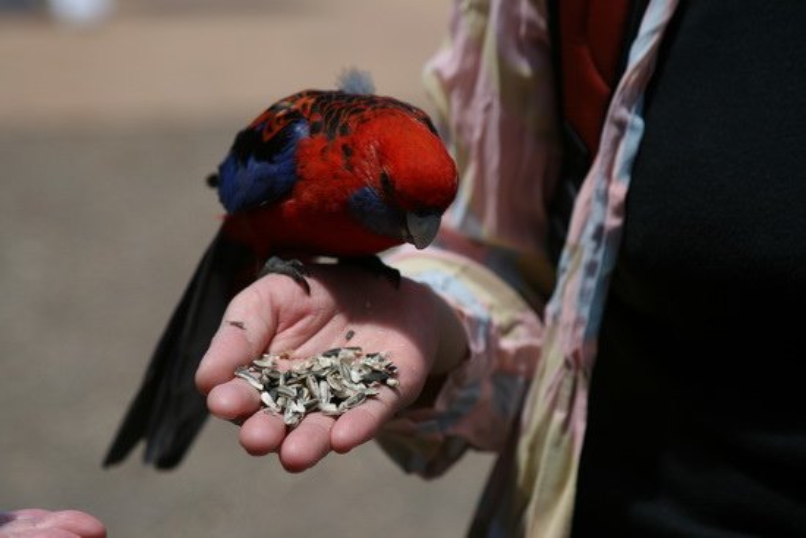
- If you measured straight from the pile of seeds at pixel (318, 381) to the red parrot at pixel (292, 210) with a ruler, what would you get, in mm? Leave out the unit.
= 154
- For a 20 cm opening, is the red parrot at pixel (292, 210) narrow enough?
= Yep.
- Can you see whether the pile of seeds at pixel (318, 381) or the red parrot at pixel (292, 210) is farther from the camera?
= red parrot
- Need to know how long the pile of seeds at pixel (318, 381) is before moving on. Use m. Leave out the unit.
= 0.071
